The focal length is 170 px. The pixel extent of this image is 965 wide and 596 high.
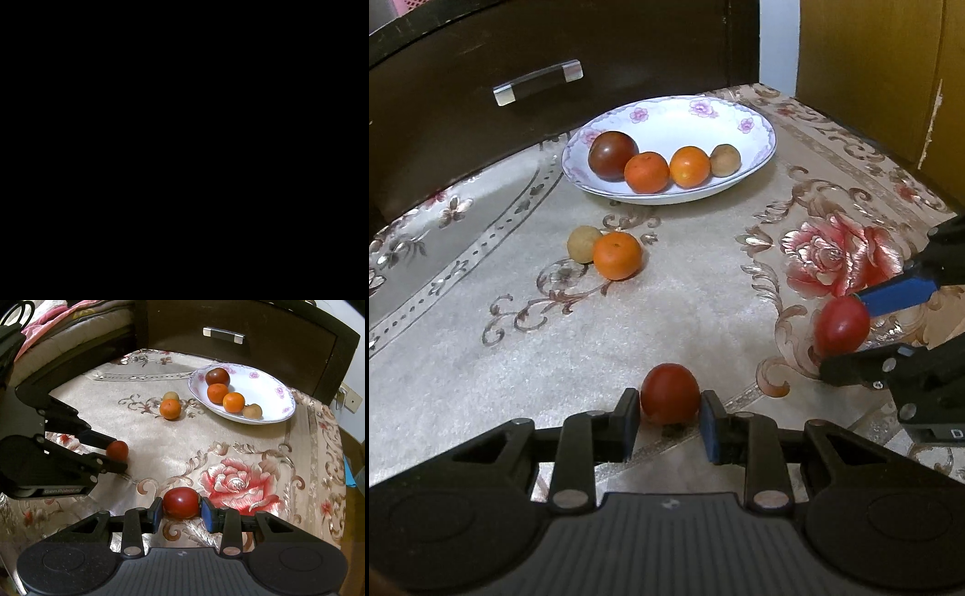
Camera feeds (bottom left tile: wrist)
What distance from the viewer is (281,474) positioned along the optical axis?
0.596 ft

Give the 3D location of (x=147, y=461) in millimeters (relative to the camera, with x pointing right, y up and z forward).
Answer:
(-44, -1, 199)

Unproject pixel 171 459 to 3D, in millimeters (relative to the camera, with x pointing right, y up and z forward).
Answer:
(-14, 1, 200)

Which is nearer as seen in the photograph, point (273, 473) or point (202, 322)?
point (273, 473)

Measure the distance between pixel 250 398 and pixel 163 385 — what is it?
16.3 cm

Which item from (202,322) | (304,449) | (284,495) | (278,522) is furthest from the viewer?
(202,322)

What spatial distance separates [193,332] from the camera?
308 millimetres

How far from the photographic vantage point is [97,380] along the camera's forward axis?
31.3cm

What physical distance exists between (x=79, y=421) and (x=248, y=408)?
0.698 feet

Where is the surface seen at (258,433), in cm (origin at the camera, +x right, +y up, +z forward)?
(10.7, 3.8, 22.2)

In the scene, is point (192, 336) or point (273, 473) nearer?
point (273, 473)

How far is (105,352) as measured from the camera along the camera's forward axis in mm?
355

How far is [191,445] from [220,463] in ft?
0.142

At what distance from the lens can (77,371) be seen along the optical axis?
30.9 cm

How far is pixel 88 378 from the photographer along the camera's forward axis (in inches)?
12.25

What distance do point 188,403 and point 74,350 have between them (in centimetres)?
32.1

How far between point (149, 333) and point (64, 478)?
44.3 centimetres

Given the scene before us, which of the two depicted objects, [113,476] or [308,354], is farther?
[308,354]

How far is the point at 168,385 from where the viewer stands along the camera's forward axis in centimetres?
29.7

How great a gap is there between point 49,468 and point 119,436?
0.451ft

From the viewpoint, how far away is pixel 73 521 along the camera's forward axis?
0.494ft

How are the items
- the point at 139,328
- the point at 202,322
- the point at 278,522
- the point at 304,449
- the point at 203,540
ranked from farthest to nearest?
1. the point at 139,328
2. the point at 202,322
3. the point at 304,449
4. the point at 203,540
5. the point at 278,522

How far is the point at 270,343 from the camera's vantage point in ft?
0.799
